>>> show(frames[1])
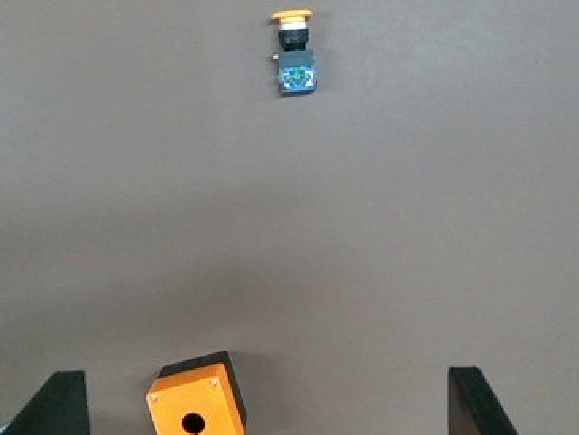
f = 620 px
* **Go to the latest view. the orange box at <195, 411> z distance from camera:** 23 in.
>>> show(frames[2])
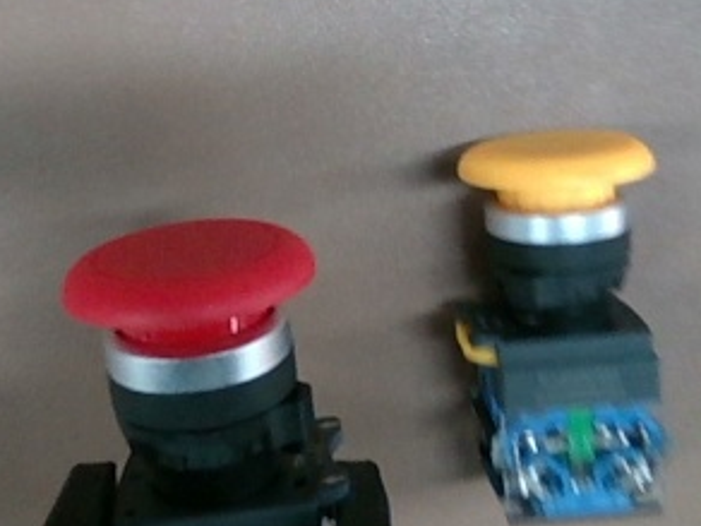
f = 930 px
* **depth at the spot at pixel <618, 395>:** 8 in.
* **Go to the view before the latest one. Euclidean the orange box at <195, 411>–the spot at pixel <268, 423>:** 4 in.
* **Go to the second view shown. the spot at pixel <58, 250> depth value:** 8 in.
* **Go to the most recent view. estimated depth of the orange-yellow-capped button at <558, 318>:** 7 in.
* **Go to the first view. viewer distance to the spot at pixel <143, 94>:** 24 in.
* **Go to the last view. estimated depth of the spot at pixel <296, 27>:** 8 in.
